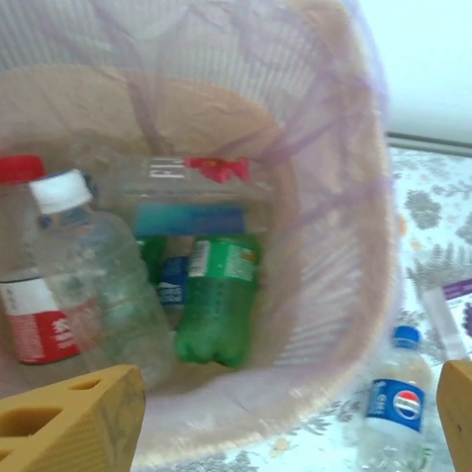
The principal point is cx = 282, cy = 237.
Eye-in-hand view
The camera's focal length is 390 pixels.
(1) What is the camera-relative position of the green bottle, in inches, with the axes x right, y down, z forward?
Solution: (-2.1, 2.1, 12.4)
